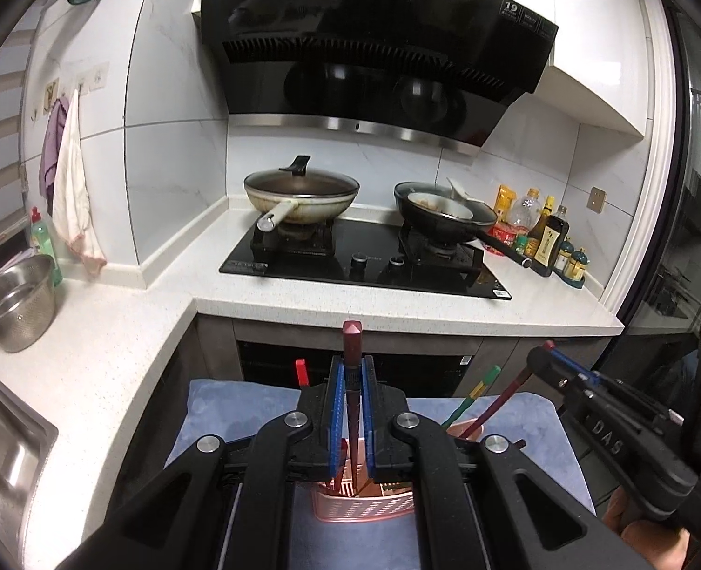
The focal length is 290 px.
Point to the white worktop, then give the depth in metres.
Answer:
(119, 341), 0.389 metres

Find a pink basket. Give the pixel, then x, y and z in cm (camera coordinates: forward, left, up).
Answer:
[363, 506], at (22.6, -1.3, -22.4)

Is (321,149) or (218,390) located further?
(321,149)

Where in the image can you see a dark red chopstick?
(352,360)

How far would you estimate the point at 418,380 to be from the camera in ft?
2.346

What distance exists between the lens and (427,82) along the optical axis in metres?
0.672

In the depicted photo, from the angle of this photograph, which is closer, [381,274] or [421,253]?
[381,274]

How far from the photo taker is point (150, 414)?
1.172 ft

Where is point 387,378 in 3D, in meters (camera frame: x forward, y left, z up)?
(0.706, -0.094, -0.241)

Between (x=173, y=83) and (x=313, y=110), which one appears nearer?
(x=173, y=83)

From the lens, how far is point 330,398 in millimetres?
94

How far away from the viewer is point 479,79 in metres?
0.601

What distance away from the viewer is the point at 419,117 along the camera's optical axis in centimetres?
79.6

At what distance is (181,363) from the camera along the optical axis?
0.500 meters

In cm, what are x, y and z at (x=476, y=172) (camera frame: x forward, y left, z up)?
(98.4, -49.2, 44.4)

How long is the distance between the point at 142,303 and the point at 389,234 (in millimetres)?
768

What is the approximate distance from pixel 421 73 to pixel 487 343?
0.774m

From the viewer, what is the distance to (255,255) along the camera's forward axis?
2.301ft

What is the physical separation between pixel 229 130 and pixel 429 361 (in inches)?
39.93

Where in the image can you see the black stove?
[366, 262]

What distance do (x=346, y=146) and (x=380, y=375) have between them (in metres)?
0.767
